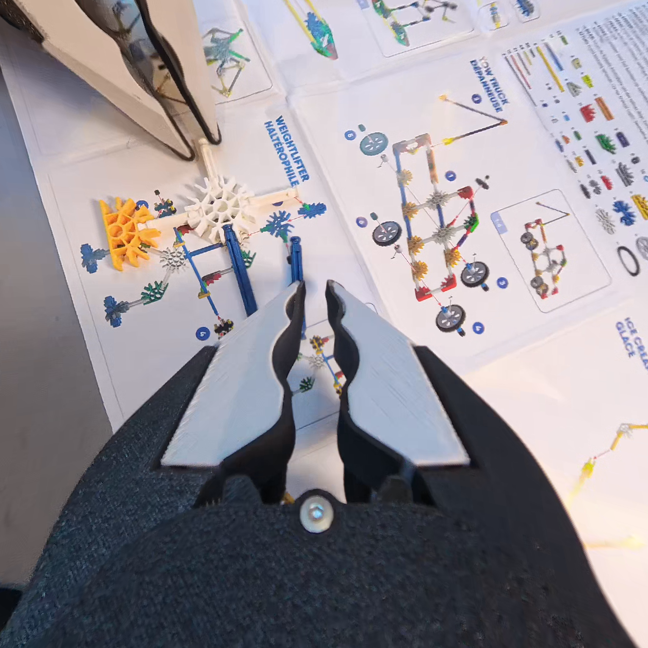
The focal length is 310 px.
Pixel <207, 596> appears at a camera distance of 1.7 in.
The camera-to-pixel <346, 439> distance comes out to 3.0 in.
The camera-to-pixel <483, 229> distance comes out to 7.1 in.
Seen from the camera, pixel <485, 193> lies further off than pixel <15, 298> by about 1.4 in.
